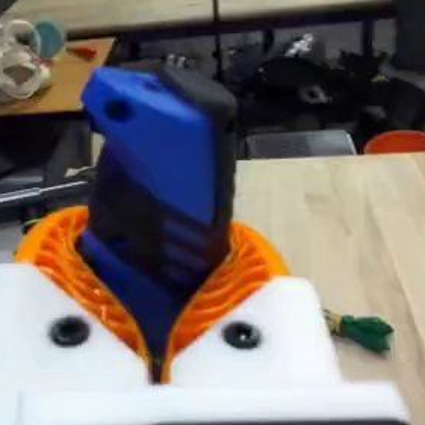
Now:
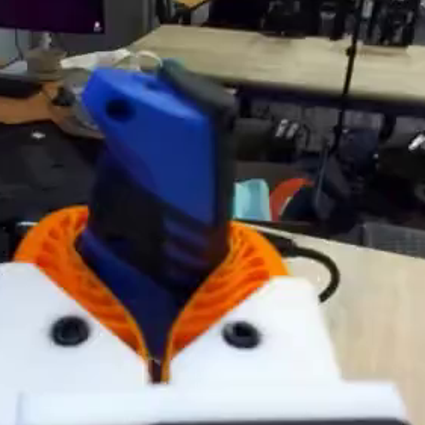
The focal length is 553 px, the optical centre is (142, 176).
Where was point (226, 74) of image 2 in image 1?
[103, 24]
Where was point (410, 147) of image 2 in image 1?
[287, 55]
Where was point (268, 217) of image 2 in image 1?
hidden
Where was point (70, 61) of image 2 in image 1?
out of view
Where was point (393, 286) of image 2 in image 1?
[267, 187]
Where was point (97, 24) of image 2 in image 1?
out of view
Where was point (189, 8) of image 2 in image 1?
out of view
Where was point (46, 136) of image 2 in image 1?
out of view
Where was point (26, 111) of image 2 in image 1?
out of view
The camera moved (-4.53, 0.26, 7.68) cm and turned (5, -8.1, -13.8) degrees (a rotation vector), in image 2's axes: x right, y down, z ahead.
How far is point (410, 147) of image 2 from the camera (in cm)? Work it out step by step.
Match in image 1: (287, 55)
Lens distortion: small
Corrected for the turn = (287, 55) rotated by (-5, 8.1, 13.8) degrees = (392, 148)
Disparity in x = 392 - 410 = -18 px
Pixels from centre = 392 - 142 = 250 px
Depth = (focal length * move right - pixels from centre * move ahead) / disparity = (553 * (-4.53) - 250 * 7.68) / (-18) = (-2505.09 - 1920) / (-18) = -4425.09 / (-18) = 245.8 cm
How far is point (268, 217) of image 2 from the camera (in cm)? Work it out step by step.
Match in image 1: hidden, so can't triangulate
Depth ≈ 101.2 cm
